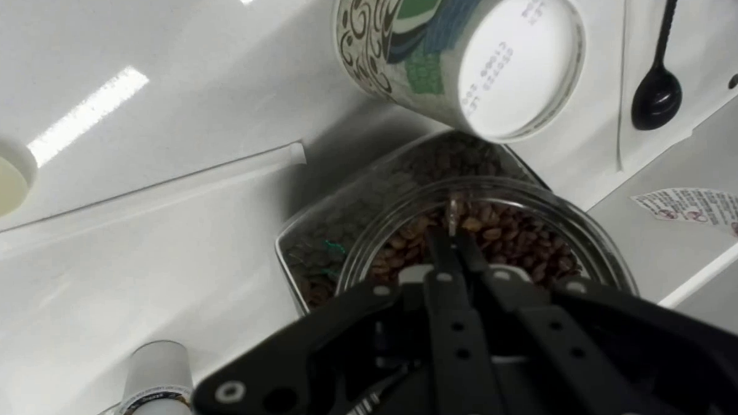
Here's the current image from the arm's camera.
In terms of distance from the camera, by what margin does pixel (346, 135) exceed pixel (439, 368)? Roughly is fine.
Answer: 20 centimeters
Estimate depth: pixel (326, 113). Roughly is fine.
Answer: 27 centimeters
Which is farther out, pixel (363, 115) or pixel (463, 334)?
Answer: pixel (363, 115)
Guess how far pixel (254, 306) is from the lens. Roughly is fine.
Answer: 33 centimeters
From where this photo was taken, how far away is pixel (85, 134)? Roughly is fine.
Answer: 23 centimeters
